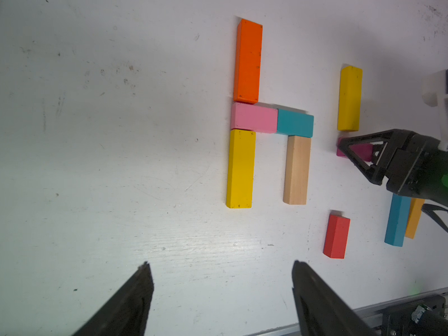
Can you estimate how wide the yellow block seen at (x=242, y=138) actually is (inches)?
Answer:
roughly 1.2 inches
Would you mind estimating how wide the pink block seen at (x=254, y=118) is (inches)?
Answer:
roughly 1.2 inches
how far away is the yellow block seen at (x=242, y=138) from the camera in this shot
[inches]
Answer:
roughly 8.9 inches
